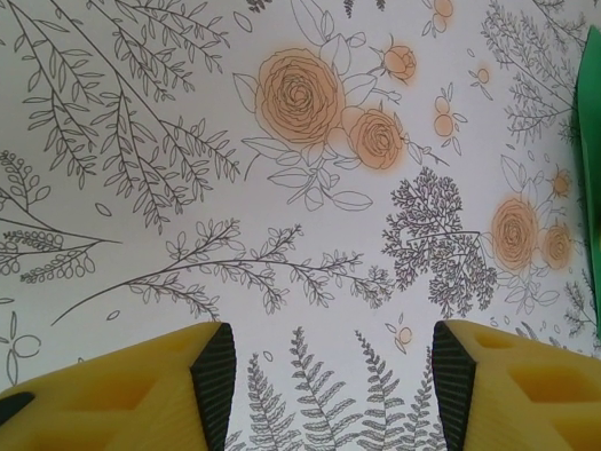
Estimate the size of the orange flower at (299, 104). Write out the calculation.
Real size: about 3.9 cm
Edge pixels: (293, 143), (308, 50)
Size in the image = sqrt((308 - 293)^2 + (143 - 50)^2) = 94 px
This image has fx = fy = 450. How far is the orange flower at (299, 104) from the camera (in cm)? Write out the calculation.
Distance from the camera = focal length * real size / size in the image = 450 * 3.9 / 94 = 18.7 cm
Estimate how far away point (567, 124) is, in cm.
27.9
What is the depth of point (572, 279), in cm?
27.5
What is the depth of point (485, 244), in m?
0.23
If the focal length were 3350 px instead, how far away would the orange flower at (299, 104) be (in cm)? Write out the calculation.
Distance from the camera = focal length * real size / size in the image = 3350 * 3.9 / 94 = 139.0 cm
